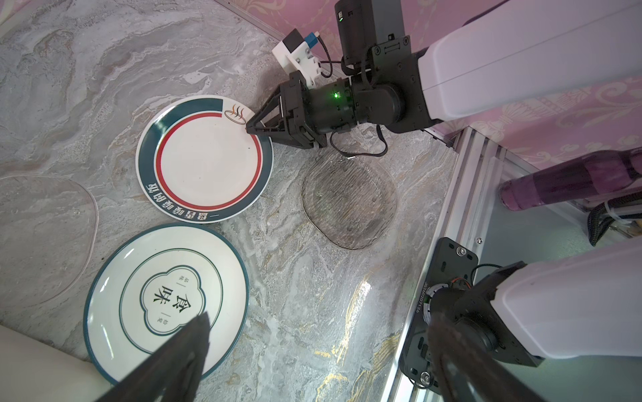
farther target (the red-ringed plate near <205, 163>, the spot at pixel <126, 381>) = The red-ringed plate near <205, 163>.
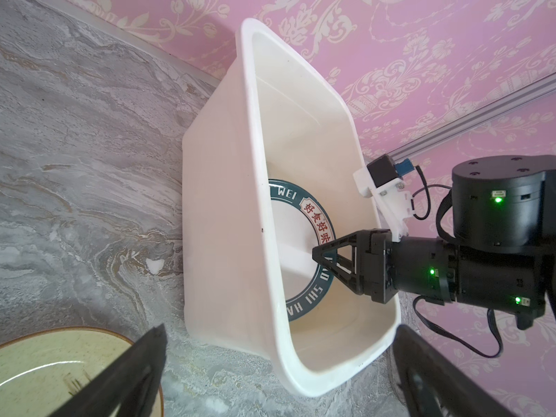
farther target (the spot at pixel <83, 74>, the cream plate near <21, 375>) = The spot at pixel <83, 74>.
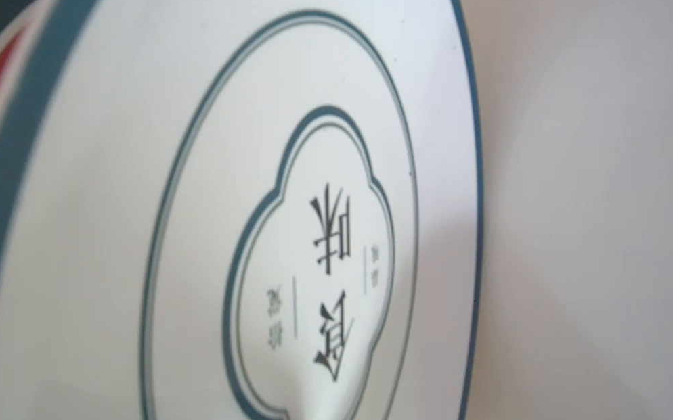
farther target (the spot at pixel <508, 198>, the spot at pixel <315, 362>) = The spot at pixel <508, 198>.
